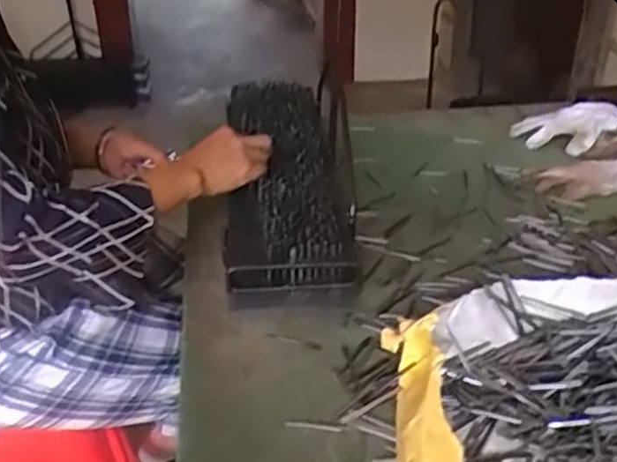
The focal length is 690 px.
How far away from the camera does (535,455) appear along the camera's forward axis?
1.978 ft

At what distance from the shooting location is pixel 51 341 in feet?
2.677

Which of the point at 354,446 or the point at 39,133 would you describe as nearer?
the point at 354,446

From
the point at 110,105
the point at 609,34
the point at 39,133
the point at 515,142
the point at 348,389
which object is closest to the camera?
the point at 348,389

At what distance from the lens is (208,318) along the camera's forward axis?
0.791 m

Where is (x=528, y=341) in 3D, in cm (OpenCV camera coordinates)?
(22.3, 11.3, 70.6)

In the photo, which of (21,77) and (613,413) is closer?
(613,413)

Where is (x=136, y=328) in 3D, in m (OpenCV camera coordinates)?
(-0.219, 0.124, 0.880)

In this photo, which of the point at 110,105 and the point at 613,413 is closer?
the point at 613,413

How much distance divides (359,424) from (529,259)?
37.2 centimetres

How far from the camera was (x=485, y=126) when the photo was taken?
126.1 centimetres

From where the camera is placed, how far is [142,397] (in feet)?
2.887

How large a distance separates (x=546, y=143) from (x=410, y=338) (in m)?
0.610

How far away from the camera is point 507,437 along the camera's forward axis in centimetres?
61.4

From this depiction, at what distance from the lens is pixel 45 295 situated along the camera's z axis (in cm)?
80.3

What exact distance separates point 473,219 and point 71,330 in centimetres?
54.4

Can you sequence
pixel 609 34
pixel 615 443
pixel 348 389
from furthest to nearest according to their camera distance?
pixel 609 34, pixel 348 389, pixel 615 443

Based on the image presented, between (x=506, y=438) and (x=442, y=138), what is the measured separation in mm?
674

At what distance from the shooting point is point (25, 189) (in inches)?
26.94

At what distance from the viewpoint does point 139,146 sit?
36.96 inches

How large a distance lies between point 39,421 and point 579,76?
1576 mm

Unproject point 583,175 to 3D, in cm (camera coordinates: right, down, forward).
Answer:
(41.9, -8.4, 106.2)

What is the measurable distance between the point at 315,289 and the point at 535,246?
317 millimetres
